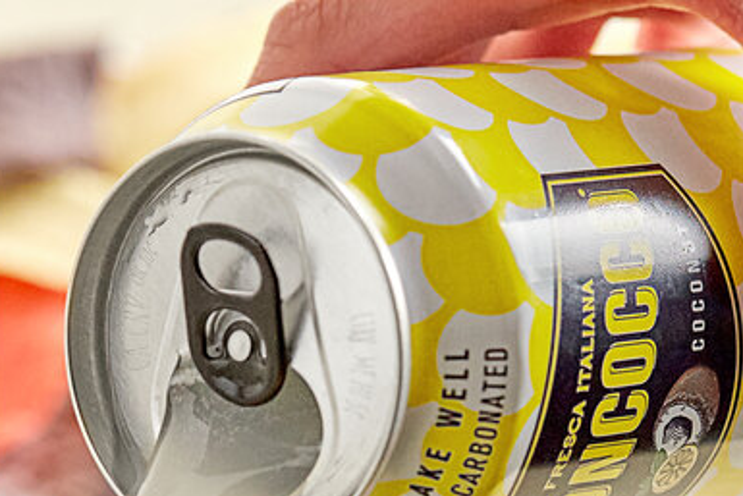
Let's figure out how wide the can lid at (311, 313) is.
Answer:
2.0 inches
Can you estimate how long the pull tab on can at (234, 319) is?
Answer:
0.9 inches
